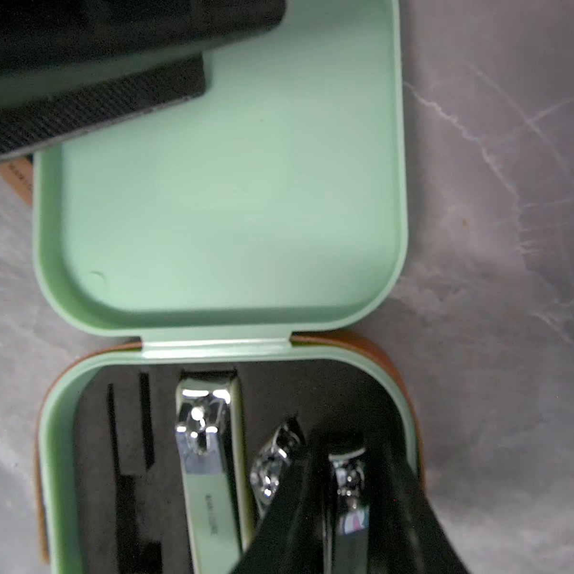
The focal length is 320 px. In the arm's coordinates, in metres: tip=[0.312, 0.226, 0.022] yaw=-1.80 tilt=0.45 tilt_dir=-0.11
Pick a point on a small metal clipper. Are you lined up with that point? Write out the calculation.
Small metal clipper: pixel (347, 477)
Where the gripper would land: (333, 466)
Gap right in the picture ~ 0.004 m
Gap up in the picture ~ 0.000 m
Picture right, in the arm's axes = (cos(yaw), sin(yaw)) = (cos(-1.80), sin(-1.80)) = (-0.227, -0.974)
Picture up, in the arm's axes = (-sin(yaw), cos(yaw)) = (0.974, -0.227)
Move = gap right * picture right + gap up * picture up = 0.004 * (-0.227, -0.974) + 0.000 * (0.974, -0.227) = (-0.001, -0.004) m
New position = tip + move = (0.312, 0.226) + (-0.001, -0.004) = (0.311, 0.222) m
Length of the move = sqrt((-0.001)**2 + (-0.004)**2) = 0.004 m
Lined up (within 0.02 m)? 0.004 < 0.02, so yes
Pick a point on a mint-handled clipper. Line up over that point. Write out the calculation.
Mint-handled clipper: pixel (209, 471)
Where the gripper would land: (333, 466)
Gap right in the picture ~ -0.038 m
Gap up in the picture ~ -0.005 m
Picture right, in the arm's axes = (cos(yaw), sin(yaw)) = (cos(-1.80), sin(-1.80)) = (-0.227, -0.974)
Picture up, in the arm's axes = (-sin(yaw), cos(yaw)) = (0.974, -0.227)
Move = gap right * picture right + gap up * picture up = -0.038 * (-0.227, -0.974) + (-0.005) * (0.974, -0.227) = (0.004, 0.038) m
New position = tip + move = (0.312, 0.226) + (0.004, 0.038) = (0.316, 0.264) m
Length of the move = sqrt(0.004**2 + 0.038**2) = 0.038 m
Lined up already (within 0.02 m)? 0.038 >= 0.02, so no
